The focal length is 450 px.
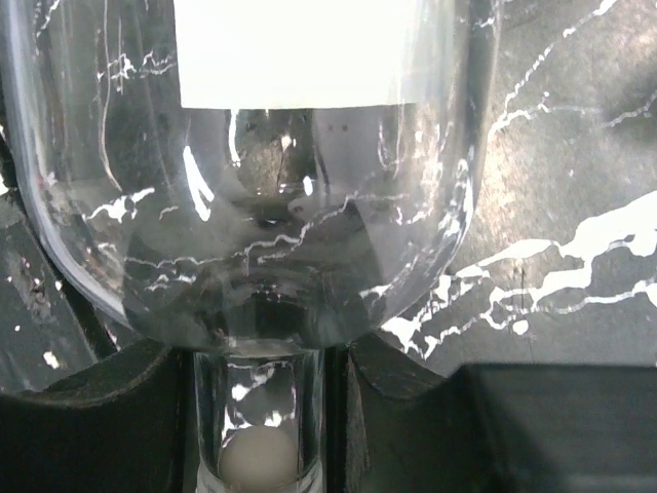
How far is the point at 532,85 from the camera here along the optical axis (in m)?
0.132

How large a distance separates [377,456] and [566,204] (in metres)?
0.114

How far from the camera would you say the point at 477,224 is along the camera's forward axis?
0.145 metres

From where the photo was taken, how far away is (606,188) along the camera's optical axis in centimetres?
13.8

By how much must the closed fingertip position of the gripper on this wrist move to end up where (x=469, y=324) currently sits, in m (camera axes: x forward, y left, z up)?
(0.006, -0.068, -0.007)

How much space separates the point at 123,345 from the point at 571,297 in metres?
0.165

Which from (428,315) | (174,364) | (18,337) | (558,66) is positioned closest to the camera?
(174,364)

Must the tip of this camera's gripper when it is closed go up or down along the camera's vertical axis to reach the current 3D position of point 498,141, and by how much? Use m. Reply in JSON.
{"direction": "up", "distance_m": 0.051}

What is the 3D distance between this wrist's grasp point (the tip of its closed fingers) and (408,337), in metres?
0.050

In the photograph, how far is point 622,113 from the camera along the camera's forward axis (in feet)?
0.434

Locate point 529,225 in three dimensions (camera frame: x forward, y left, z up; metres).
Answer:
(0.143, -0.062, 0.006)

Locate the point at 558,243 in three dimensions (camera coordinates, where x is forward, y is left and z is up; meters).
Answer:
(0.144, -0.071, 0.001)

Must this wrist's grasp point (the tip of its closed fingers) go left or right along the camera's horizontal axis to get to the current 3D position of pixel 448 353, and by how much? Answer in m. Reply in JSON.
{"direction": "right", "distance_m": 0.062}

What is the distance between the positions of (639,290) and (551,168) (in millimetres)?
48

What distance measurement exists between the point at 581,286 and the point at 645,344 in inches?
1.13

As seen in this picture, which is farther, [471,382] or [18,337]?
[18,337]

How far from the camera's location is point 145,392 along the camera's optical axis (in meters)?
0.067

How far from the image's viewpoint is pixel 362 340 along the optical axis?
0.331ft

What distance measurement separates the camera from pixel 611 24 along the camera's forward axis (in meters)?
0.127

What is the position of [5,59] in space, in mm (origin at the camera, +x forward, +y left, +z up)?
(145, 112, 65)

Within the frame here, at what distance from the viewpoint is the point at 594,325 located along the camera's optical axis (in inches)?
5.89

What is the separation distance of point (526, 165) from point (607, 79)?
0.030 m

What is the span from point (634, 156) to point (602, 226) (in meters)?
0.021

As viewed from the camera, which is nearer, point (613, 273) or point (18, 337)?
point (613, 273)

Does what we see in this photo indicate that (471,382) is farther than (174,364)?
No

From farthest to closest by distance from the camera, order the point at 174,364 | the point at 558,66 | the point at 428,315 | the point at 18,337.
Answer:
the point at 18,337 → the point at 428,315 → the point at 558,66 → the point at 174,364

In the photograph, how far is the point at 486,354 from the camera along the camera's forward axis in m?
0.156
